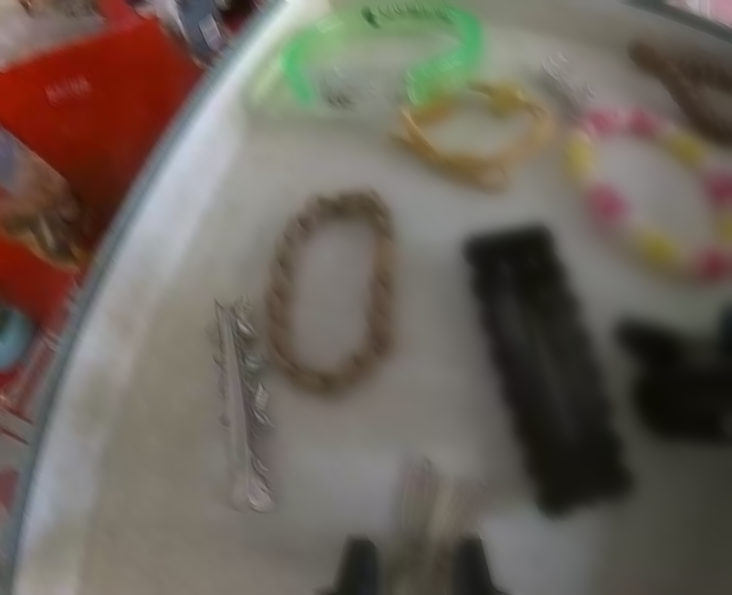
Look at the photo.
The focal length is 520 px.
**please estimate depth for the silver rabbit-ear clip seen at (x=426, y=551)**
118 mm

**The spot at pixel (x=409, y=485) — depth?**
127 mm

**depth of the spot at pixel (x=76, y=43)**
278 mm

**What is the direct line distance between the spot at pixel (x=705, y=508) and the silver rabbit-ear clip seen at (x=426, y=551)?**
82 mm

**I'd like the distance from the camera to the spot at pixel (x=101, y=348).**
141 mm

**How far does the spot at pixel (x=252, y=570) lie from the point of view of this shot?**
124 mm

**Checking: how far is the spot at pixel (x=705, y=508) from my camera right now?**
113 mm

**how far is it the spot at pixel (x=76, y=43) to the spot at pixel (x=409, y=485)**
343 mm

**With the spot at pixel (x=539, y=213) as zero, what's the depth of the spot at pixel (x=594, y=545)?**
-45 mm

